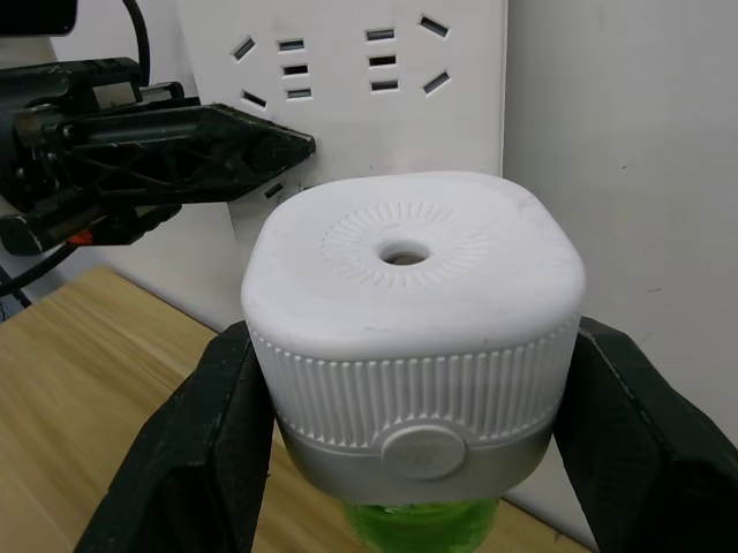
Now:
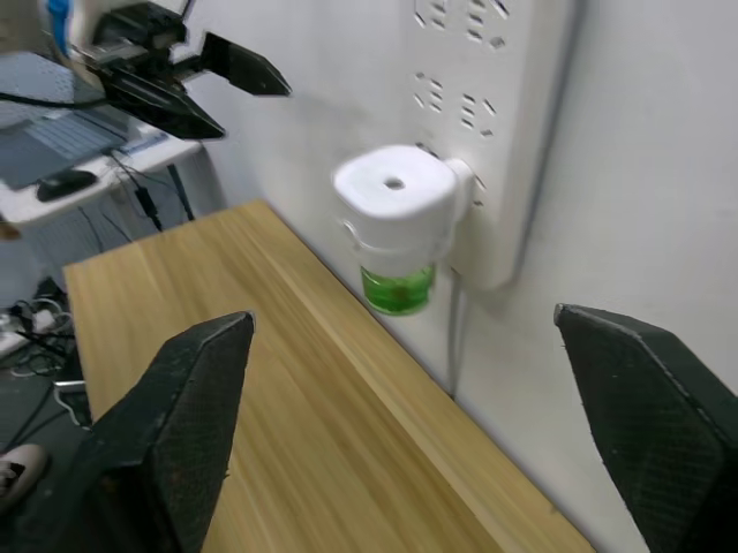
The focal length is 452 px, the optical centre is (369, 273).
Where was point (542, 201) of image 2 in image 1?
hidden
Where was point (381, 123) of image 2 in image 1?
hidden
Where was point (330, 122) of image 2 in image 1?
hidden
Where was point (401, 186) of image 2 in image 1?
moved
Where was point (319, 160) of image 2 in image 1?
hidden
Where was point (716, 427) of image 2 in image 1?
on the gripper
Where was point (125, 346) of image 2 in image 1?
out of view
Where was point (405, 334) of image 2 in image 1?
hidden
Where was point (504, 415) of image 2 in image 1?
hidden
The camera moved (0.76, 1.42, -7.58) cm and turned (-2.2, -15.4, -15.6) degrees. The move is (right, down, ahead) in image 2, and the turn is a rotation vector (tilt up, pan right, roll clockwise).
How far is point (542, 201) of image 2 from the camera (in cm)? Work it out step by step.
In image 1: hidden, so can't triangulate
Depth by eye ≈ 24.4 cm
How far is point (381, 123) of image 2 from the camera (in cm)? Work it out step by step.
In image 1: hidden, so can't triangulate
Depth by eye ≈ 34.8 cm
